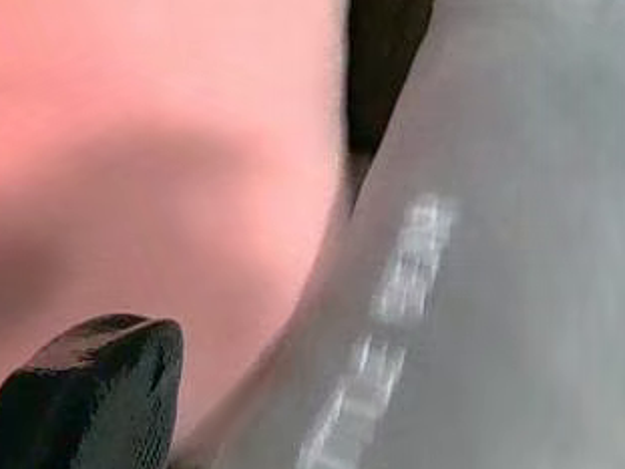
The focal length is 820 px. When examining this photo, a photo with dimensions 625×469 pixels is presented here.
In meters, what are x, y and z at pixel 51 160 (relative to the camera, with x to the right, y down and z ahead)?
(-0.103, -0.029, 0.334)

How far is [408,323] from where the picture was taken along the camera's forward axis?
33.4cm

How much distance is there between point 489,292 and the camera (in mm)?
339

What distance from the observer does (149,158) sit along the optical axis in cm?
34.6

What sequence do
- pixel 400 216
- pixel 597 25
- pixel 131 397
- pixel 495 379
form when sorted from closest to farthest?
pixel 131 397 → pixel 495 379 → pixel 400 216 → pixel 597 25

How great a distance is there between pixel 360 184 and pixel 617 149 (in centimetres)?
13.5

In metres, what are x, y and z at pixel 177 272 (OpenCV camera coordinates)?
(-0.055, 0.016, 0.338)

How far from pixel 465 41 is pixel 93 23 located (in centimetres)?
19.8

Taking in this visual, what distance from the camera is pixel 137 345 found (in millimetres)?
92

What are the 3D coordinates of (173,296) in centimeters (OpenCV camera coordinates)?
(-5.6, 2.6, 33.5)

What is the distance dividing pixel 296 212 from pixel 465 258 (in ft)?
0.26

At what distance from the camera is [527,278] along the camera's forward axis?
0.34 meters

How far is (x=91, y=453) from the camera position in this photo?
0.07 metres

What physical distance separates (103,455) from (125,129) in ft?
0.93

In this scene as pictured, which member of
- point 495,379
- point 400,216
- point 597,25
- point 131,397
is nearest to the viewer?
point 131,397

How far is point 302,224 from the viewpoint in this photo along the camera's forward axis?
0.38 metres

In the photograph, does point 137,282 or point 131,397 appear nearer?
point 131,397

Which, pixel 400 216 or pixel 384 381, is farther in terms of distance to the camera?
pixel 400 216

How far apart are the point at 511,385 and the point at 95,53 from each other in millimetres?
219

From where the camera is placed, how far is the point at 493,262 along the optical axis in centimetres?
34.9

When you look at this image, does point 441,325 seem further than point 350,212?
No

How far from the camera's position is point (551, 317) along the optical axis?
0.33m
